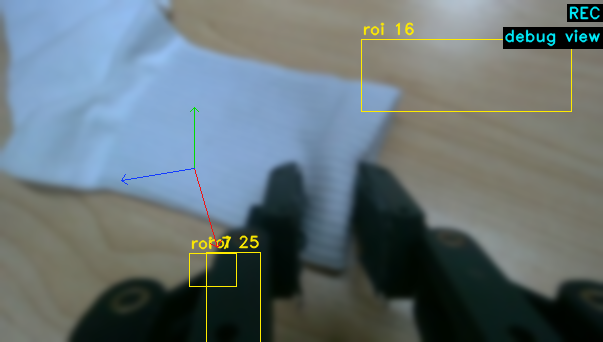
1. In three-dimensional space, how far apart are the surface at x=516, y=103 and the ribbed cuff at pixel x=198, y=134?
~0.134 m
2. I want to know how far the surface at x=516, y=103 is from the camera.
~0.128 m
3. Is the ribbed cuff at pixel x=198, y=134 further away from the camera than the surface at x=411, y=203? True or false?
true
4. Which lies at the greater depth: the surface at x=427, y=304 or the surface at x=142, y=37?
the surface at x=142, y=37
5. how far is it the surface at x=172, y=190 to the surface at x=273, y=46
~0.080 m
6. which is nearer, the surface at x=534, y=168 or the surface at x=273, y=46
the surface at x=534, y=168
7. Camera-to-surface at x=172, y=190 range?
~0.122 m
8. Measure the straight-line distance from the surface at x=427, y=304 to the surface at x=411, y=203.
~0.022 m
